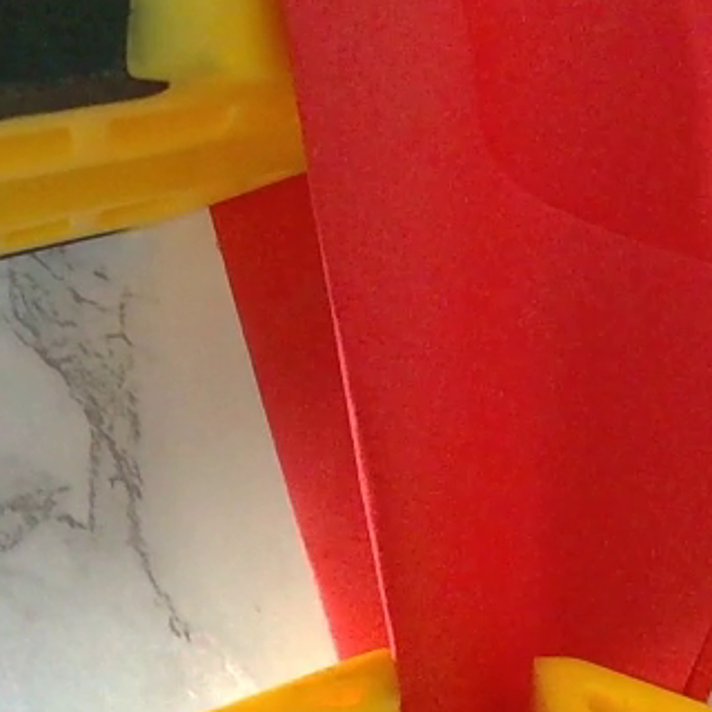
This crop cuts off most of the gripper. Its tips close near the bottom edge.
Give me the range from the camera to the red paper near [624, 70]. A rough figure will do.
=> It's 102 mm away.
need to line up on the red paper near [624, 70], how much each way
A rough figure will do.
=> It needs 17 mm right and 60 mm up.
